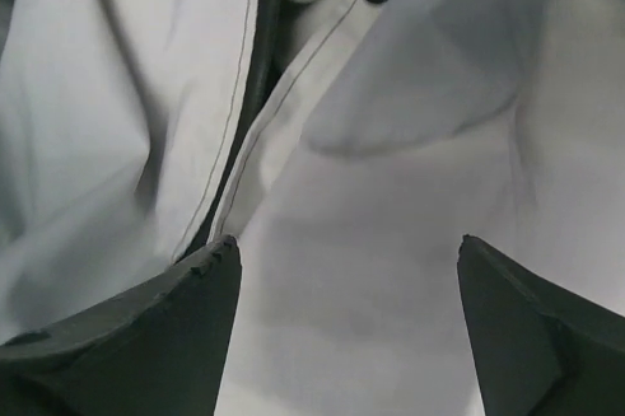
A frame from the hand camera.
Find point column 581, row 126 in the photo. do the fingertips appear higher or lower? lower
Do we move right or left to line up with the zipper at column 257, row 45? left
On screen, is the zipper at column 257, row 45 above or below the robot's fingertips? above
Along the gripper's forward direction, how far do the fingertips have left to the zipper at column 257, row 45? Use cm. 8.6
